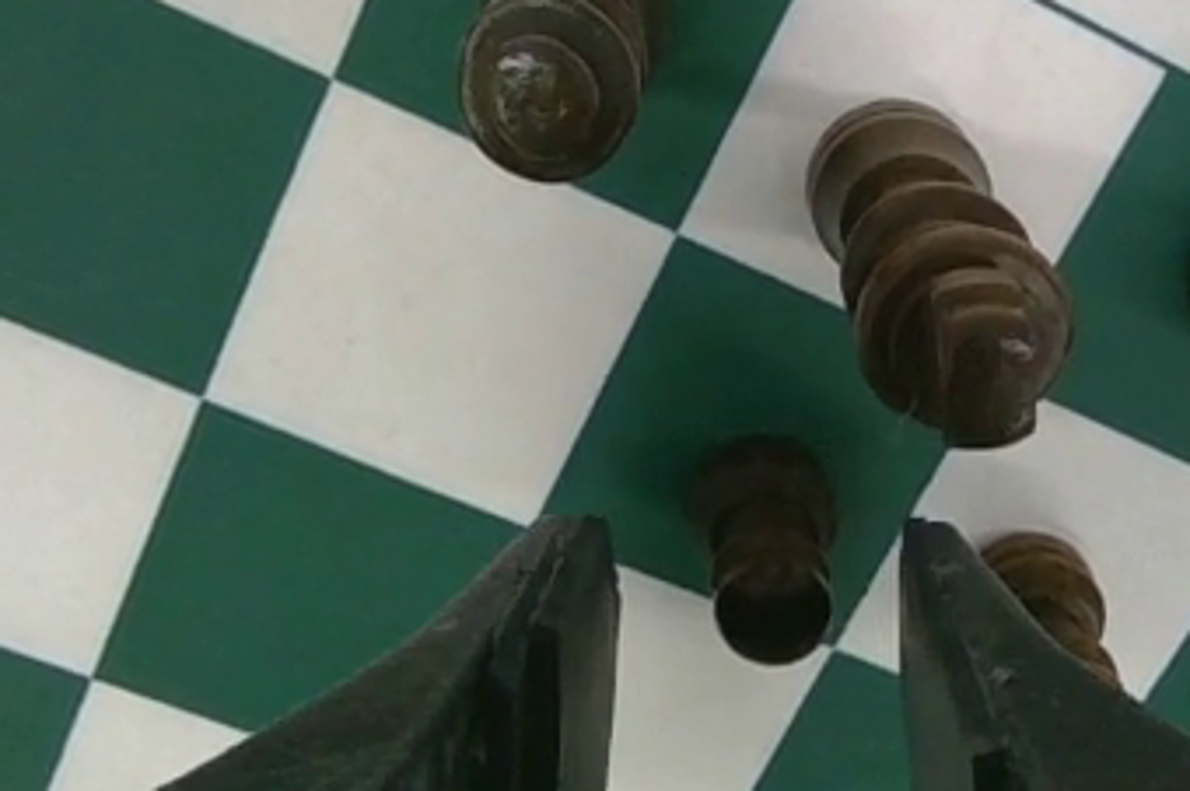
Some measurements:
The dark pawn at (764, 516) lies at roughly 15.6 cm from the camera.
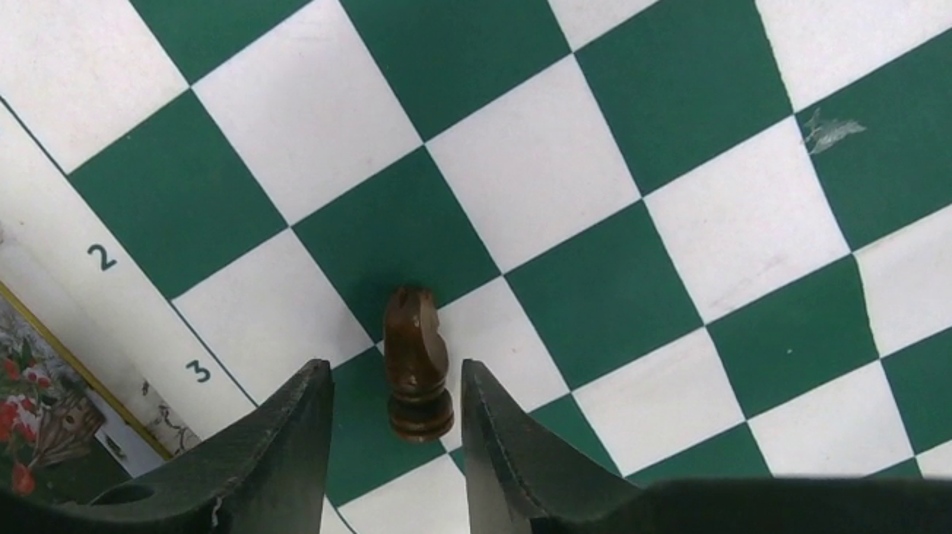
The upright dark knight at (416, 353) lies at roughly 14.1 cm from the camera.
